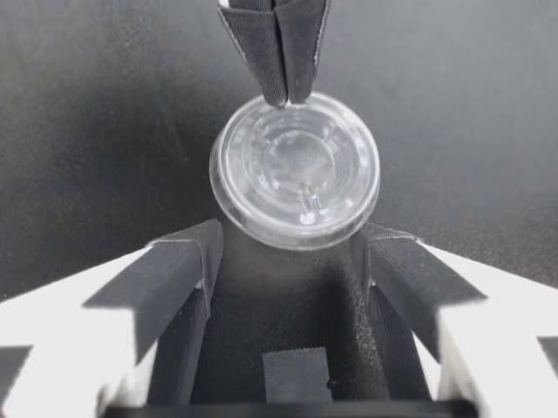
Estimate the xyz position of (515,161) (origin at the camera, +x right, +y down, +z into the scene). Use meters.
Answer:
(0.076, -0.015, 0.192)

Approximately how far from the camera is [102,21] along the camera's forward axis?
186 mm

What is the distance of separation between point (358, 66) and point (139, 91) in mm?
75

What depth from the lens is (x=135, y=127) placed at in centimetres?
17.4

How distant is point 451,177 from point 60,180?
123mm

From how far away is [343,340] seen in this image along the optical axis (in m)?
0.160

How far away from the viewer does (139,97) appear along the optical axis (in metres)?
0.178

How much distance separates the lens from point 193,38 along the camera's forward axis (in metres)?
0.189

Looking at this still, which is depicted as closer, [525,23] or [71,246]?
[71,246]

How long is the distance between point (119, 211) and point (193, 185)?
0.91 inches

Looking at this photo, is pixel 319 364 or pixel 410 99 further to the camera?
pixel 410 99

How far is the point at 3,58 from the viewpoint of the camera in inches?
6.90

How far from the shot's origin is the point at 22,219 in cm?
15.9

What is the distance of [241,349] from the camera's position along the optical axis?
15.5cm

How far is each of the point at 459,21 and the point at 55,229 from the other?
0.159 m

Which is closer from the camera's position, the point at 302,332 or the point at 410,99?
the point at 302,332

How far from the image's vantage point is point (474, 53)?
0.673 ft

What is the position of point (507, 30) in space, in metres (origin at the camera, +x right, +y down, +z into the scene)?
(0.081, -0.067, 0.212)

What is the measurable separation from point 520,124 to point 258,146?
101 mm

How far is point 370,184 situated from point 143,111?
0.246 ft

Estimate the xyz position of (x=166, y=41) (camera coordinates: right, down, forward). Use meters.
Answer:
(-0.043, -0.056, 0.187)
